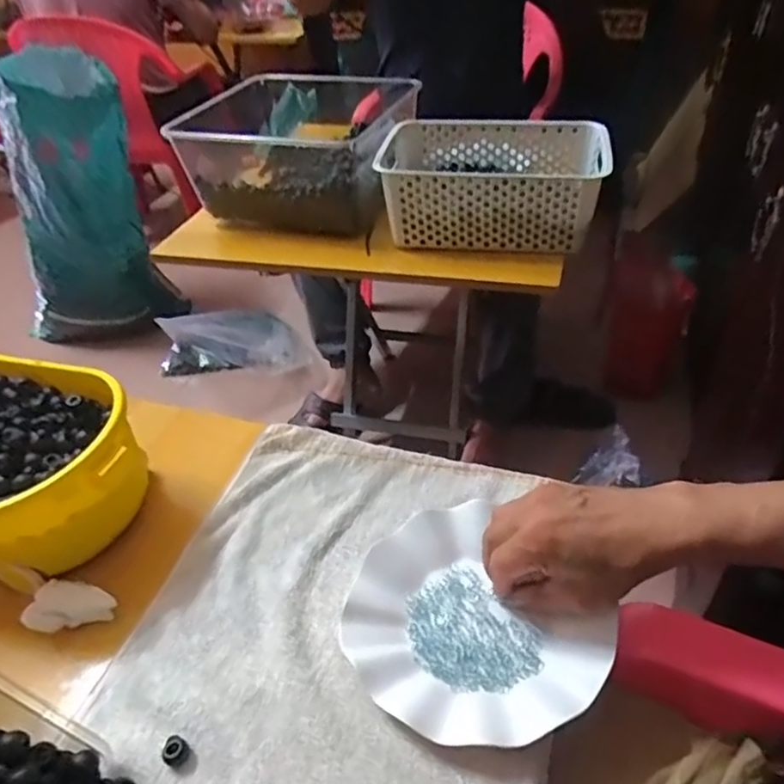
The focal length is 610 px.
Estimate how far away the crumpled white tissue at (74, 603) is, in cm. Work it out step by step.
Edge pixels: (19, 617), (114, 597)
Actual size ≈ 7.2 cm
Size in pixels = √((114 − 19)² + (617 − 597)²) = 97 px
Distance = focal length × actual size ÷ size in pixels = 610 × 7.2 ÷ 97 = 45.3 cm
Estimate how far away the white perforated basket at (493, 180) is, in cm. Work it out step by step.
Edge pixels: (373, 165), (612, 171)
Actual size ≈ 34.5 cm
Size in pixels = √((612 − 373)² + (171 − 165)²) = 239 px
Distance = focal length × actual size ÷ size in pixels = 610 × 34.5 ÷ 239 = 88.1 cm
